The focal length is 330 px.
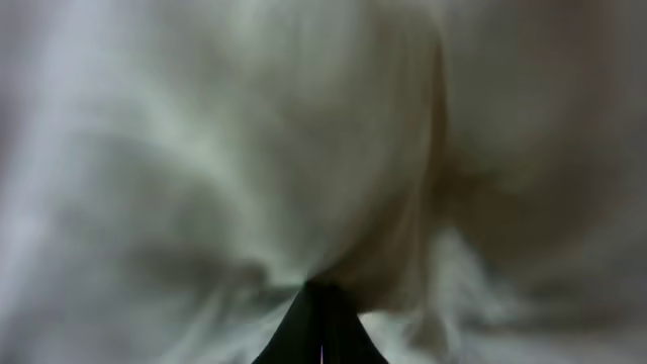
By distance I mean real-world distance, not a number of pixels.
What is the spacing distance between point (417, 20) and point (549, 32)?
0.102ft

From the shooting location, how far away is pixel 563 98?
0.265 ft

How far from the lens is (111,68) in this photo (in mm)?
99

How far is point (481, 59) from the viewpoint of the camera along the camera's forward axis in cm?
8.3

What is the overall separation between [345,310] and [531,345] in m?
0.06

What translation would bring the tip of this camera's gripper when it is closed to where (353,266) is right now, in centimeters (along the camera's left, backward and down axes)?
(-1.0, -0.8, -0.8)

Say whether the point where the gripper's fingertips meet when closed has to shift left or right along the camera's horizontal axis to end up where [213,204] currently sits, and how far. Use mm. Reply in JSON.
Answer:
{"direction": "left", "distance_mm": 34}

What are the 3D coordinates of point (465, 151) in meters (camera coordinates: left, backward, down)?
(-0.040, -0.090, -0.008)

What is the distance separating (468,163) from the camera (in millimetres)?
91

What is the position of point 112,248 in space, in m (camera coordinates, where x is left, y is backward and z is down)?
(0.073, -0.114, 0.024)

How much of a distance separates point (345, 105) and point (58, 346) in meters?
0.14

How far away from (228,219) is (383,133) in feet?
0.18

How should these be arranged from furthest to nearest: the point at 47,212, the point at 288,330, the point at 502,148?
the point at 47,212 > the point at 502,148 > the point at 288,330

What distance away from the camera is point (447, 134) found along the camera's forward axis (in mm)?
91

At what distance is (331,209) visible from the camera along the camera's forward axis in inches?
3.96

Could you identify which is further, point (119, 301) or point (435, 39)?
point (119, 301)

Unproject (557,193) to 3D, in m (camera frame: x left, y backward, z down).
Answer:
(-0.063, -0.086, 0.003)

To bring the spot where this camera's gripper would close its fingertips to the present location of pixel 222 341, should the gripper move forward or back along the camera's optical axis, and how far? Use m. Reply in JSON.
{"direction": "forward", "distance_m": 0.024}

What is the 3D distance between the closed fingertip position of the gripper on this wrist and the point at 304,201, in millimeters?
29

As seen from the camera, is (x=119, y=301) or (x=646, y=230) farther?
(x=119, y=301)

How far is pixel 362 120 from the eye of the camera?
0.09 meters

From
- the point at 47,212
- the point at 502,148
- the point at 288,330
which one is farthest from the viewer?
the point at 47,212

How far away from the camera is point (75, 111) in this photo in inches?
4.07

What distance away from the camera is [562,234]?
0.09 meters

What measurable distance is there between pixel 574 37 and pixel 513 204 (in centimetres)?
4.3

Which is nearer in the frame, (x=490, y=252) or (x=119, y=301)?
(x=490, y=252)
